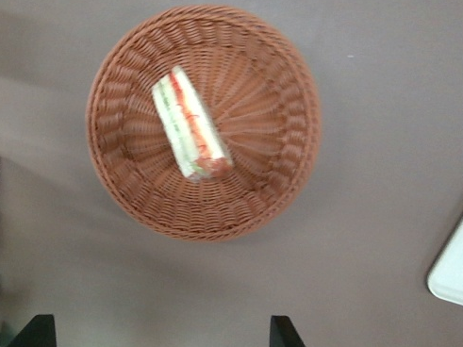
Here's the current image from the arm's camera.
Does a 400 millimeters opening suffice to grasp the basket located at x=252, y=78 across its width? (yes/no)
yes
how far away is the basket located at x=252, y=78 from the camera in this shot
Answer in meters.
0.470 meters
